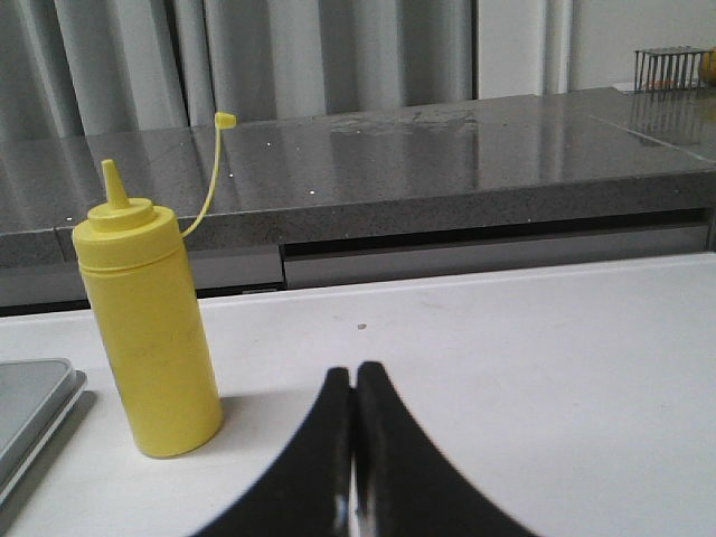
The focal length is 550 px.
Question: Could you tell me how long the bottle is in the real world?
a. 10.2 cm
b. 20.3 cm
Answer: b.

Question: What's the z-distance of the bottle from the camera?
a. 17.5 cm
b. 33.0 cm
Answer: b.

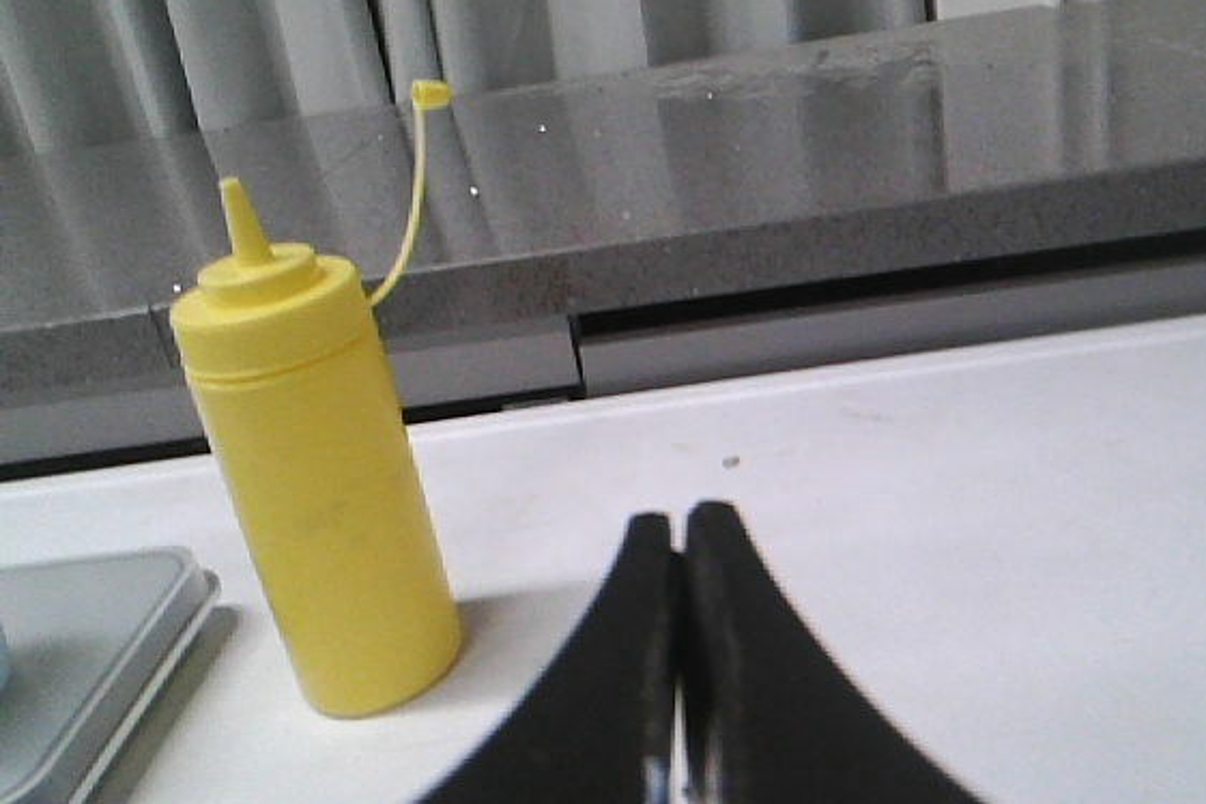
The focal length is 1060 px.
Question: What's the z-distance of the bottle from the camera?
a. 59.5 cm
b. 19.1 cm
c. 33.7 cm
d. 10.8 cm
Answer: c.

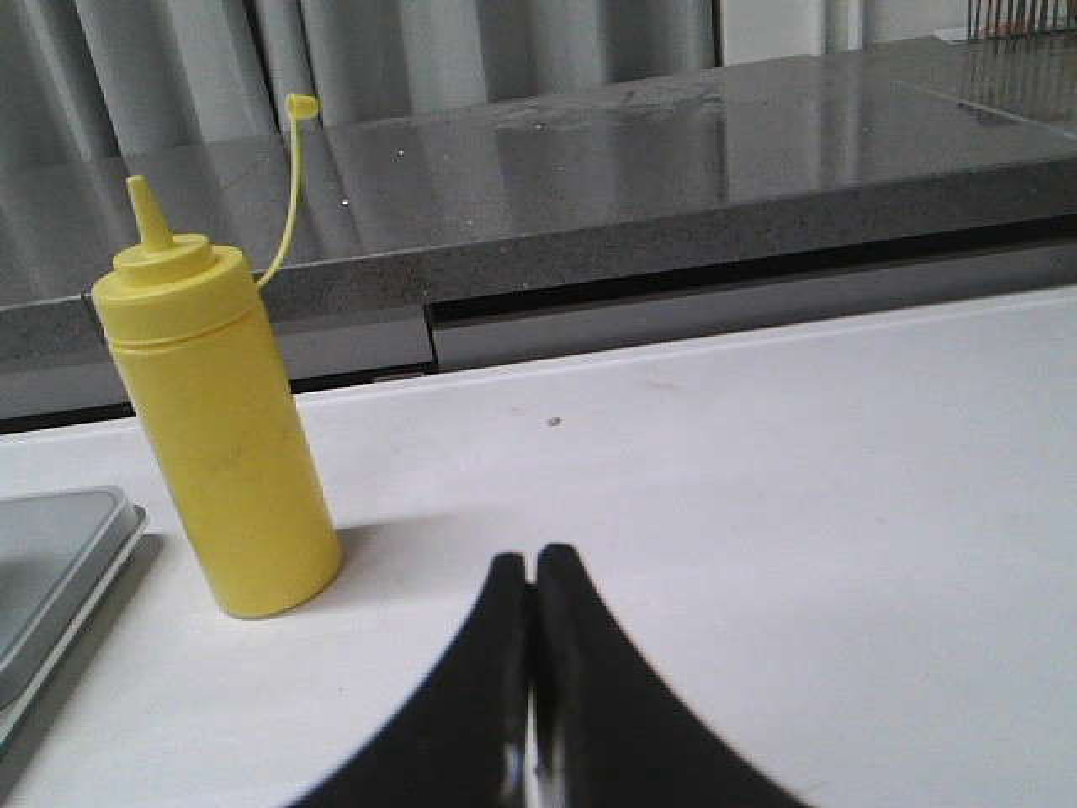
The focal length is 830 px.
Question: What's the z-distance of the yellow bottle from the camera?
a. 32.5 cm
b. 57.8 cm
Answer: a.

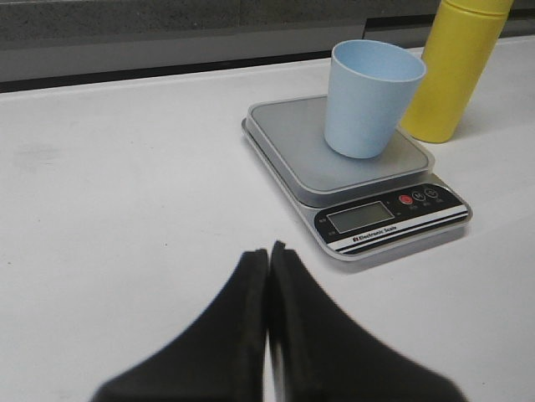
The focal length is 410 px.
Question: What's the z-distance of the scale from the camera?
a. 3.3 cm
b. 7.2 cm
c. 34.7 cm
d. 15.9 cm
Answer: c.

